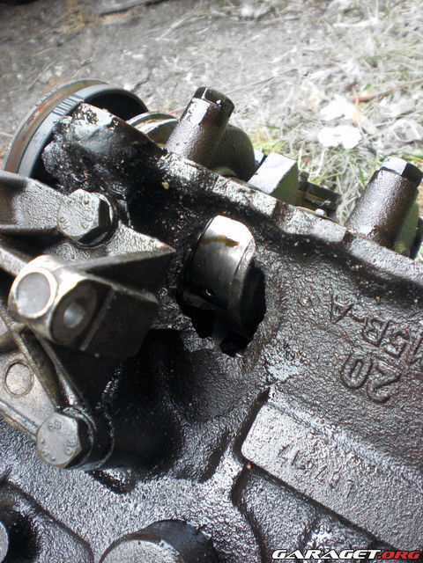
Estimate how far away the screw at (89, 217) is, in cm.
23.6
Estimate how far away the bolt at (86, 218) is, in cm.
23.6
